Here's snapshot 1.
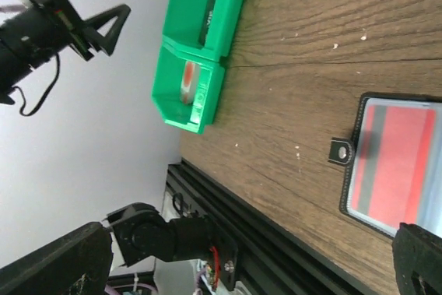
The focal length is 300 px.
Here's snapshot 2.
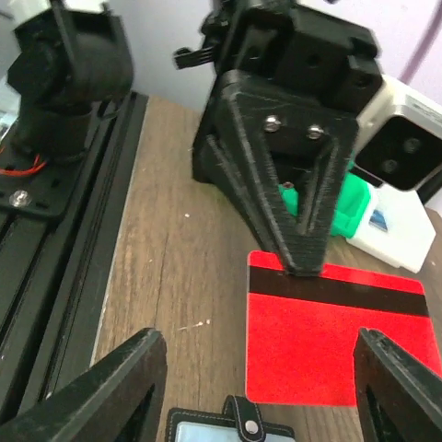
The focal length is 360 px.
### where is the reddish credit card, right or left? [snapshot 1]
right

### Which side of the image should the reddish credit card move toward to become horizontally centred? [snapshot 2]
left

